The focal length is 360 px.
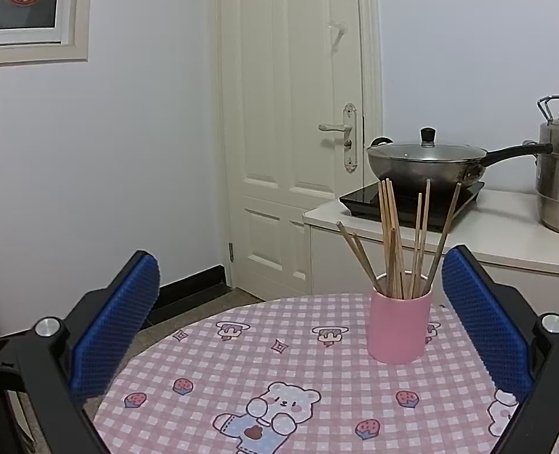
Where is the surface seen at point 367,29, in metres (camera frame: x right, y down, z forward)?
(0.306, -0.678, 1.076)

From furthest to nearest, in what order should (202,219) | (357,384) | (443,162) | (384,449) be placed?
(202,219) > (443,162) > (357,384) > (384,449)

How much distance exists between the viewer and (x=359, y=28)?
1.095 metres

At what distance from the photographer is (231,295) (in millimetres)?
2018

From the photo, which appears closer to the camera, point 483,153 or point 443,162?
point 443,162

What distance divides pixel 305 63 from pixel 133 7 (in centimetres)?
88.7

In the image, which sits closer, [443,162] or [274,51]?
[443,162]

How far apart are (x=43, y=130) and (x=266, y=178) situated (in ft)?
3.435

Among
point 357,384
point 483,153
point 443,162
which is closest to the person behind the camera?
point 357,384

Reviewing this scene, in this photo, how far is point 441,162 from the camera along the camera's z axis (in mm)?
708

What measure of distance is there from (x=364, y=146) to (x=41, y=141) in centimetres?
132.7

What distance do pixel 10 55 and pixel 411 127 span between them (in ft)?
5.304

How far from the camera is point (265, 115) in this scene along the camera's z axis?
1.548 metres

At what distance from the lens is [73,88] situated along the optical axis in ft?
4.211

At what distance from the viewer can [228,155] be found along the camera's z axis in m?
1.804

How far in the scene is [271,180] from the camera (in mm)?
1636

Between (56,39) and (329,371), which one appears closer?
(329,371)

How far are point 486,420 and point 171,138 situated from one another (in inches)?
67.39

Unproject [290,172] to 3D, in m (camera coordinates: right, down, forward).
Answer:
(0.049, -0.236, 1.536)

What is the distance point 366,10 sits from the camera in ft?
3.441

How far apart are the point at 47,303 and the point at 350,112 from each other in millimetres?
1587

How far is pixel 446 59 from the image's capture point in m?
0.935

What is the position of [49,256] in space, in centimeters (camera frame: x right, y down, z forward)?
(-103.5, 18.7, 138.0)
